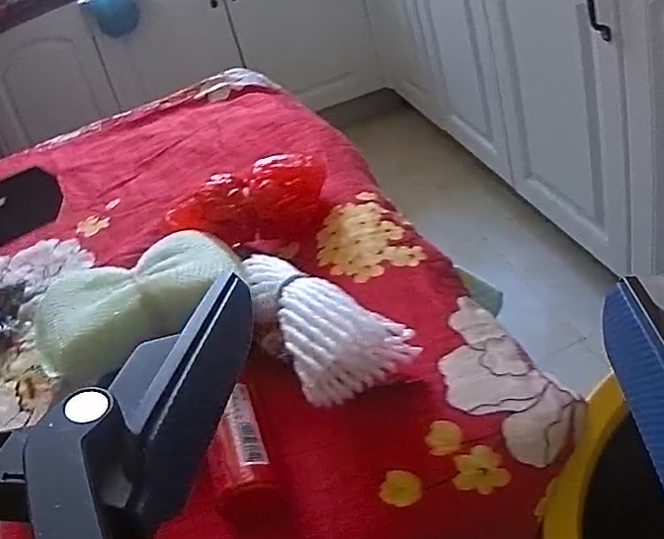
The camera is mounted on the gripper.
Of point column 504, row 316 and point column 453, row 458, nearest the camera position is point column 453, row 458.
Between point column 195, row 95 and point column 453, row 458, the distance is 0.651m.
The camera depth at point column 521, row 440 is 0.259m.
Seen from the camera, of point column 63, row 51 and point column 428, row 506 the further one is point column 63, row 51.
The camera depth at point column 511, row 11 is 0.911m.
The 3D distance between point column 504, row 316 and point column 428, row 506 comes to 0.906m.
